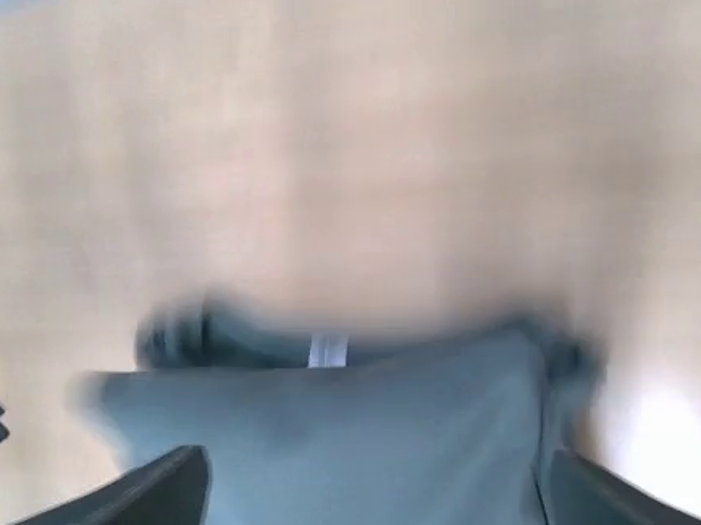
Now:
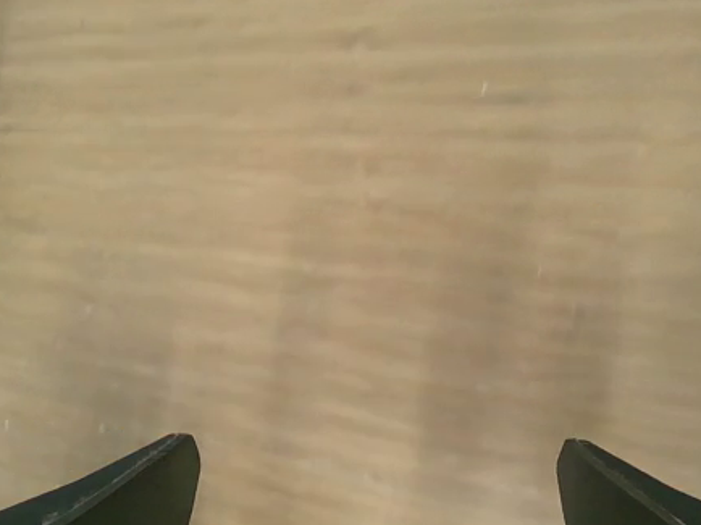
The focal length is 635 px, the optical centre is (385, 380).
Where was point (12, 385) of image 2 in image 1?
out of view
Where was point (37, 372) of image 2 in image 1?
out of view
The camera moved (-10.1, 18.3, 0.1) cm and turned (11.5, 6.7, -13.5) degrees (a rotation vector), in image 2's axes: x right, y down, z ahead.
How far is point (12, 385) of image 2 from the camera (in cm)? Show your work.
Match in image 1: out of view, so can't triangulate
Depth ≈ 39.3 cm
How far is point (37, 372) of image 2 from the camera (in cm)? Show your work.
Match in image 1: out of view, so can't triangulate
Depth ≈ 38.5 cm
